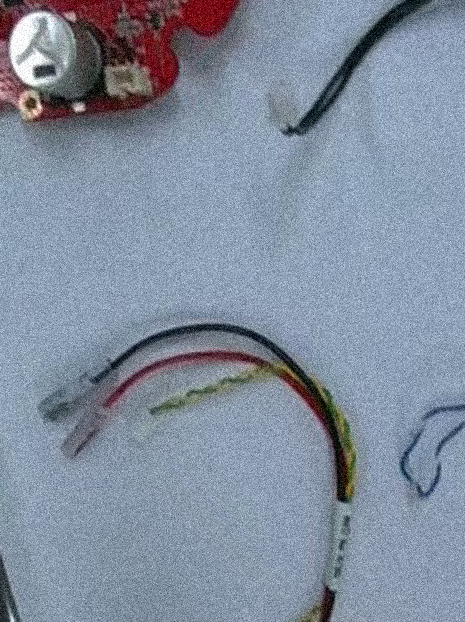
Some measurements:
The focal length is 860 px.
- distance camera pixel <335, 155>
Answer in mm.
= 212
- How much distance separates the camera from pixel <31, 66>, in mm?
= 192
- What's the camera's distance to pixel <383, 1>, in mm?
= 208
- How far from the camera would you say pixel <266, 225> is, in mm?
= 214
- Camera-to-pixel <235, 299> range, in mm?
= 217
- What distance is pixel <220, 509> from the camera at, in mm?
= 222
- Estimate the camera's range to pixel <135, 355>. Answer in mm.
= 220
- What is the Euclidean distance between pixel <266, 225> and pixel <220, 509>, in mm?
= 74
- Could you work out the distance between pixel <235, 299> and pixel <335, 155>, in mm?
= 41
